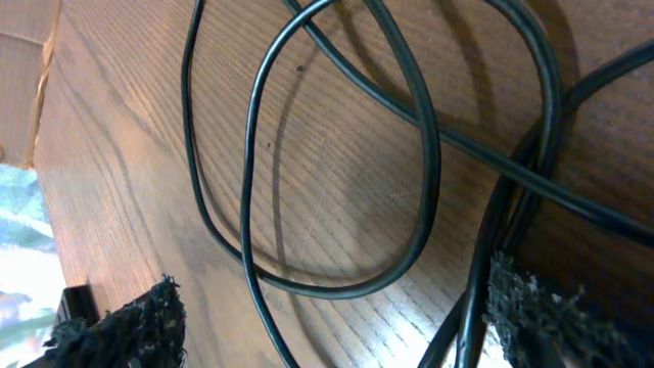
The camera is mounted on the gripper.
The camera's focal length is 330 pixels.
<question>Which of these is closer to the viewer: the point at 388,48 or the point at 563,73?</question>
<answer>The point at 563,73</answer>
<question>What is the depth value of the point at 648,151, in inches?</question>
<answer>Roughly 3.1 inches</answer>
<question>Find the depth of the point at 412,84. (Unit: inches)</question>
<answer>Roughly 4.1 inches</answer>
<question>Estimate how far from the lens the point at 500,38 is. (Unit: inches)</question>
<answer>Roughly 3.9 inches</answer>
